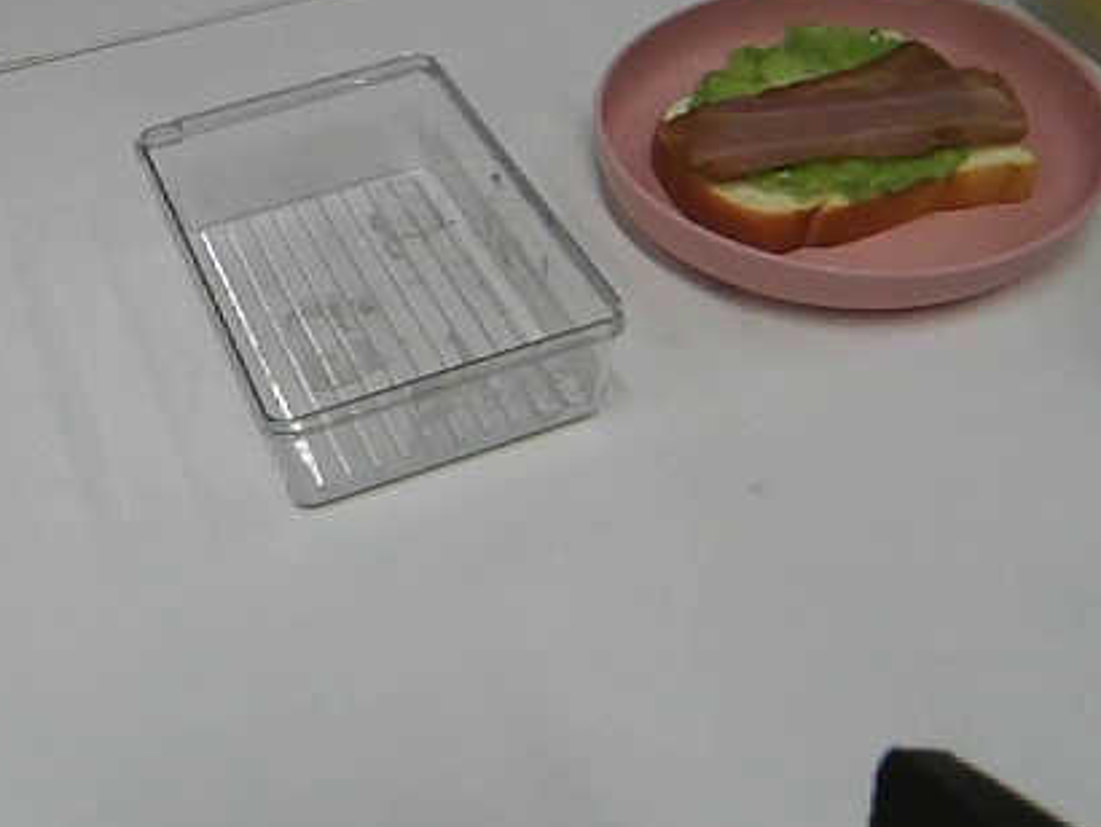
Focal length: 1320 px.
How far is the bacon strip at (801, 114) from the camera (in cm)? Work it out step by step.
Real size ≈ 14.2 cm
Opposite edges: (668, 133), (1009, 86)
Size in pixels = √((1009 - 668)² + (133 - 86)²) = 344 px
Depth = focal length · real size / size in pixels = 1320 · 14.2 / 344 = 54.5 cm
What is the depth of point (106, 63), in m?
0.674
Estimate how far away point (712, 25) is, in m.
0.619
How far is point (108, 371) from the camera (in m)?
0.525
